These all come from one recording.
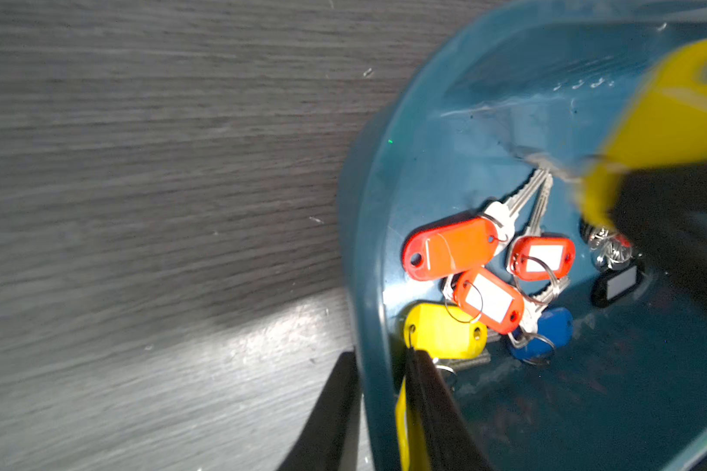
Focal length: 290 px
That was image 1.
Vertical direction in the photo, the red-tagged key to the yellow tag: down.
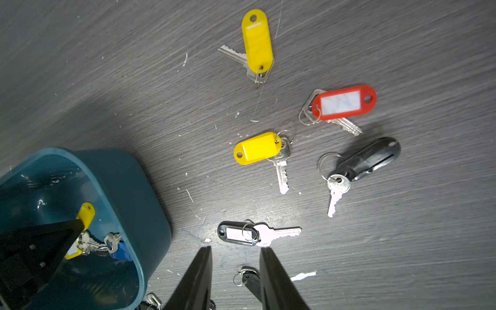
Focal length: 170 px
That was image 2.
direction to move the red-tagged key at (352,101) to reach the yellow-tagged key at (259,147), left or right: left
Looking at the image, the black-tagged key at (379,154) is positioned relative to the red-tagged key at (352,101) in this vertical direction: down.
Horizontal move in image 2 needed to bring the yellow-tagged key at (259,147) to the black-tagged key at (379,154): right.
